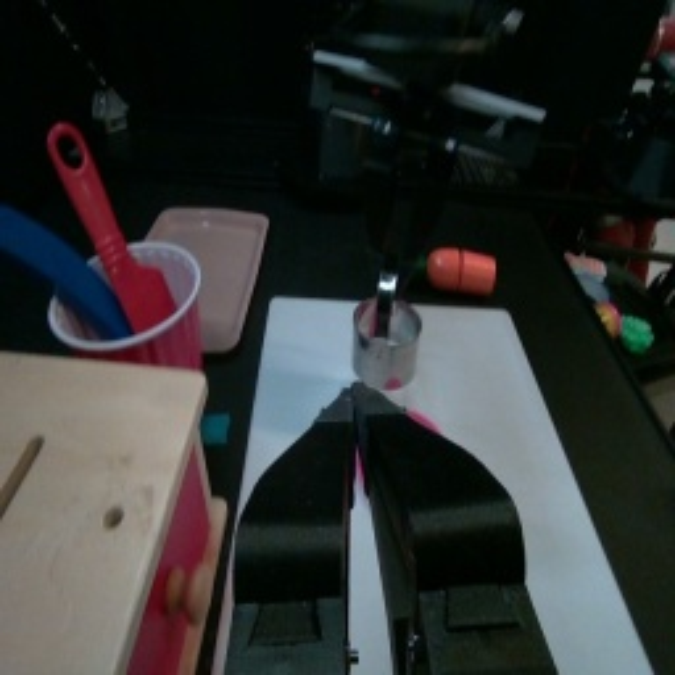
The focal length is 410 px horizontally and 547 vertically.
longest extent of the orange toy: 0.072 meters
more remote of the red cup and the orange toy: the orange toy
